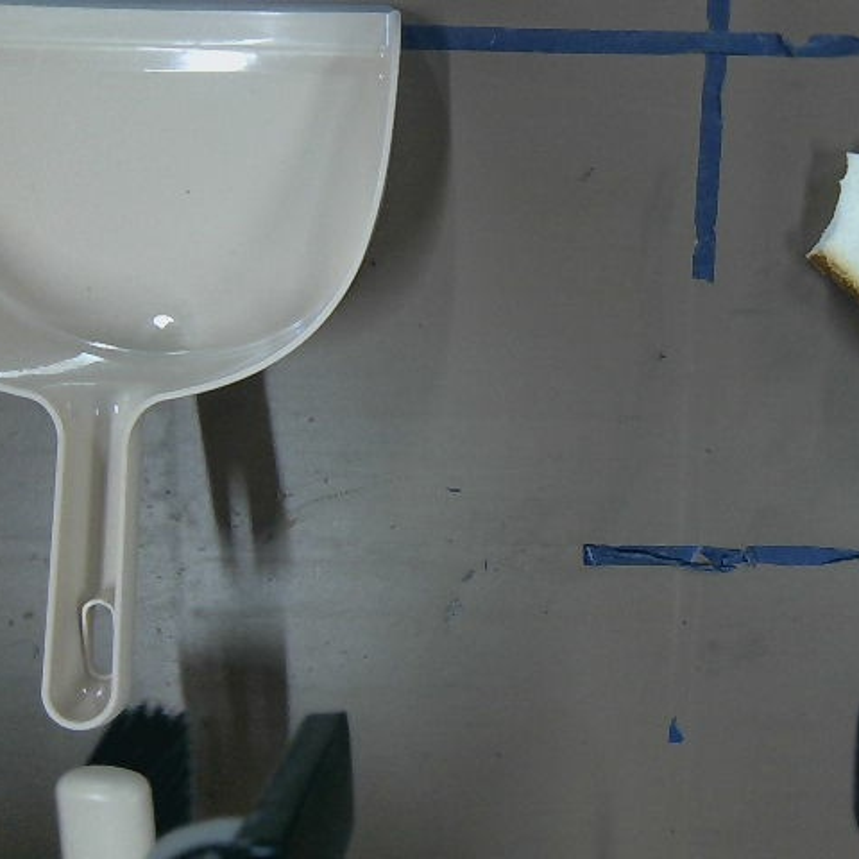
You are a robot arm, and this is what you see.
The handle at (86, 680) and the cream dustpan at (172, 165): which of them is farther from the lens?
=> the cream dustpan
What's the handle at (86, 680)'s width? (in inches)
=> 1.2 in
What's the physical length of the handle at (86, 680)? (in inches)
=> 5.3 in
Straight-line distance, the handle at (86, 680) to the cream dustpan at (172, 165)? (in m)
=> 0.224 m
